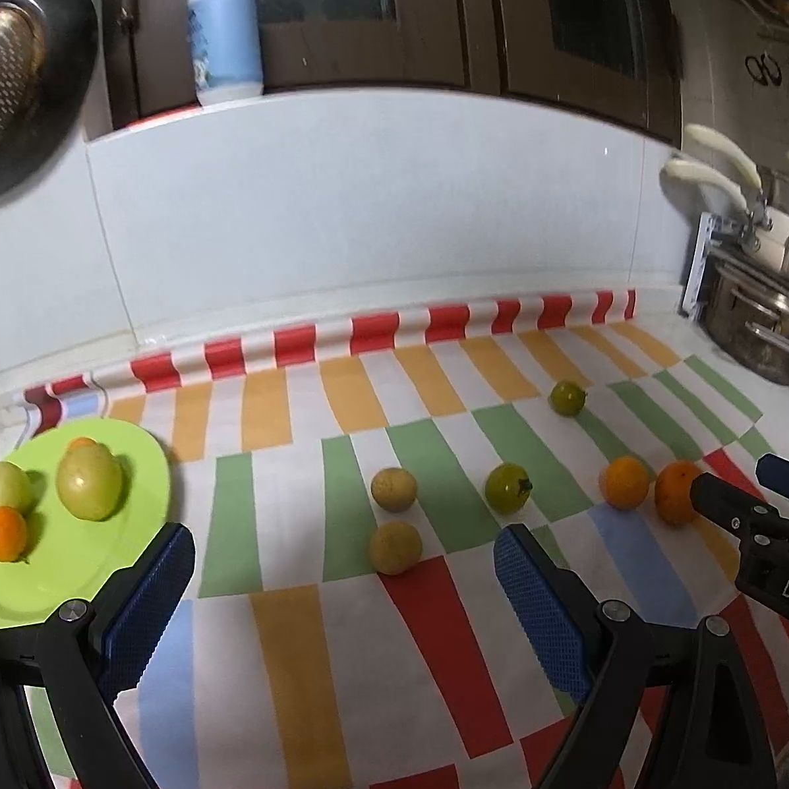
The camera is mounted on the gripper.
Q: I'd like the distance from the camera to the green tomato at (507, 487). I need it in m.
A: 0.217 metres.
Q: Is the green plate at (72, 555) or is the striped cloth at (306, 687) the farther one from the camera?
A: The green plate.
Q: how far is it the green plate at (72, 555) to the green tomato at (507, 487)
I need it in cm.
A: 28.0 centimetres.
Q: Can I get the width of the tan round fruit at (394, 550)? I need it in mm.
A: 28 millimetres.
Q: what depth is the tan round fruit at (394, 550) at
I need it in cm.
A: 19.6 centimetres.
